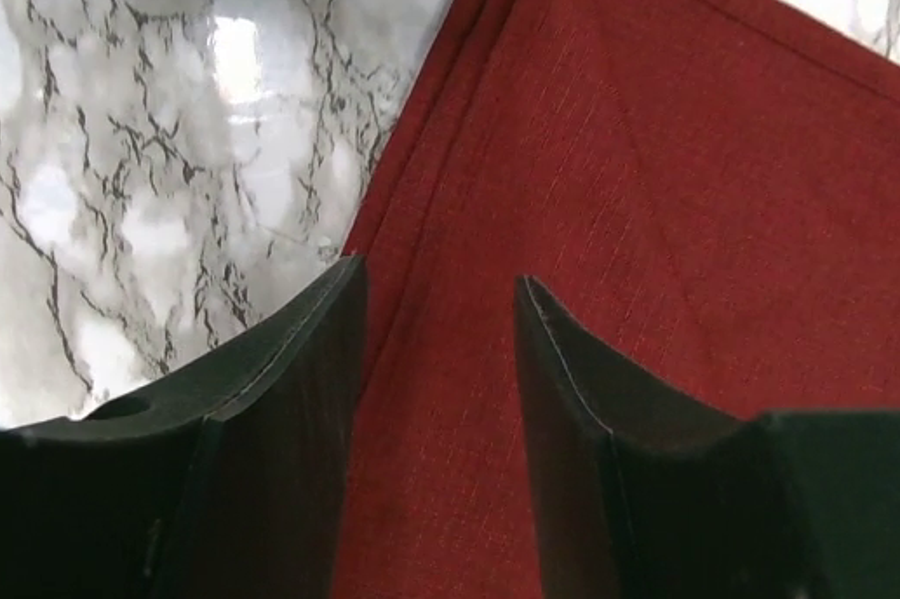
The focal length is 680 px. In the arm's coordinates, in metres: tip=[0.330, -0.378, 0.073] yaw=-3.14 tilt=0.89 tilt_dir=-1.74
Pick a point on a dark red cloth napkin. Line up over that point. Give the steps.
Dark red cloth napkin: pixel (754, 202)
Where the gripper would land: (407, 273)
Error right in the picture ~ 0.113 m
Error up in the picture ~ 0.021 m
Picture right, in the arm's axes = (cos(yaw), sin(yaw)) = (cos(-3.14), sin(-3.14)) = (-1.000, -0.002)
Picture up, in the arm's axes = (-sin(yaw), cos(yaw)) = (0.002, -1.000)
Move = error right * picture right + error up * picture up = 0.113 * (-1.000, -0.002) + 0.021 * (0.002, -1.000) = (-0.113, -0.021) m
Target = tip + move = (0.330, -0.378) + (-0.113, -0.021) = (0.217, -0.399) m
Length of the move = sqrt((-0.113)**2 + (-0.021)**2) = 0.115 m
Lined up before the move (within 0.02 m)? 0.115 >= 0.02, so no
